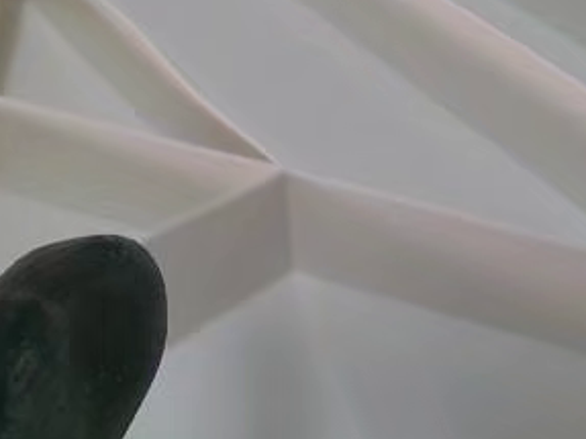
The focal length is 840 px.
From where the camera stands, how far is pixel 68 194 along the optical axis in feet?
0.592

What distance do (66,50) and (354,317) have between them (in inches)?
4.37

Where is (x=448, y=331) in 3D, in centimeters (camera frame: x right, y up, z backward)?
(3.0, -2.2, -15.9)

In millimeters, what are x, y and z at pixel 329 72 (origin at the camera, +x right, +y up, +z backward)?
(9, 37, -211)

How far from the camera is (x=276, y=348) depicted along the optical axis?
6.28 inches

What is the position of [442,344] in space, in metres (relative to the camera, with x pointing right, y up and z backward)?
(0.028, -0.024, -0.157)

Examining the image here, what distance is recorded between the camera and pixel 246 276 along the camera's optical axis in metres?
0.165

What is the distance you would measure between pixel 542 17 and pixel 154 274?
15.4 cm

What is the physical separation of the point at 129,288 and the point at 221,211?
0.220ft

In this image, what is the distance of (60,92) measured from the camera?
208 millimetres

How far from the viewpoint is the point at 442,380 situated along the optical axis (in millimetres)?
152

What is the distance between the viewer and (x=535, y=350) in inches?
6.04

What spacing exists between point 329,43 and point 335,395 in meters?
0.102

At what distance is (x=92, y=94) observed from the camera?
207 millimetres

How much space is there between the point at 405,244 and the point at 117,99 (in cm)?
8.4

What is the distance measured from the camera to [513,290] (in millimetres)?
157

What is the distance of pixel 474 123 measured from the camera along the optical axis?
19.4 centimetres
